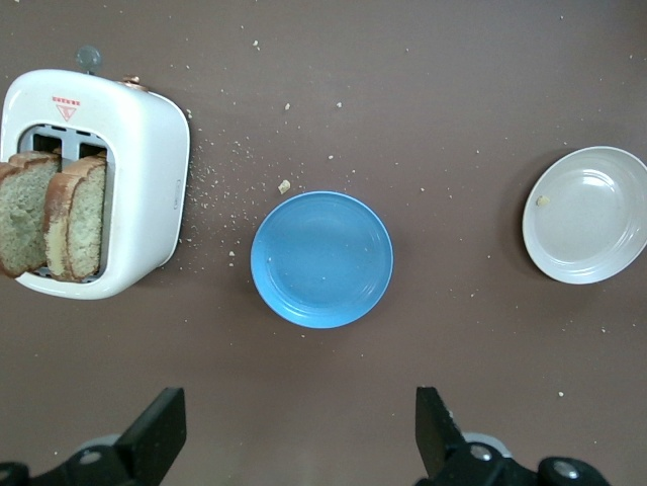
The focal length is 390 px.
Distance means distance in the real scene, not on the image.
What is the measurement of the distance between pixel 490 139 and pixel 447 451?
1.704 ft

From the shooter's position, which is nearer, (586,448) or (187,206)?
(187,206)

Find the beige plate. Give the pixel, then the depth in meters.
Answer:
[586,213], 0.570 meters

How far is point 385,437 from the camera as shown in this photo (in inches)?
25.72

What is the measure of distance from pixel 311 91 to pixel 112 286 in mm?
339

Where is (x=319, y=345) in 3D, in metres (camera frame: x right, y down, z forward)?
(-0.010, 0.152, 0.607)

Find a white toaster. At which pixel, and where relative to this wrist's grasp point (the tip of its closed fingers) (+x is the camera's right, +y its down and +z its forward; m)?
(147, 163), offset (-0.170, -0.147, 0.228)

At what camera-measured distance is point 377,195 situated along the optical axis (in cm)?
55.7

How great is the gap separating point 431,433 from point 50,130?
1.362 ft

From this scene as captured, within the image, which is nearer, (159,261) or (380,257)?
(159,261)

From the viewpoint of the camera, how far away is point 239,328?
0.592 meters

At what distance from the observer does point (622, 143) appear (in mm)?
556

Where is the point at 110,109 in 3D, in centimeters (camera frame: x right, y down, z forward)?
(-20.1, -12.8, 36.1)

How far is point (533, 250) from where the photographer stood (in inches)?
22.35

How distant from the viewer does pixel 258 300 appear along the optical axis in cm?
58.4

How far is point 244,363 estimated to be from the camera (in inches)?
23.91

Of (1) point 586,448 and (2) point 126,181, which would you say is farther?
(1) point 586,448

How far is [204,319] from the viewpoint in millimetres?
586

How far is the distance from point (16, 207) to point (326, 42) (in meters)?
0.392

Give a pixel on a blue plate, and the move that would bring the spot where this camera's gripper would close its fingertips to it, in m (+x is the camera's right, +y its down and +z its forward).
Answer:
(321, 258), offset (0.003, -0.046, 0.404)
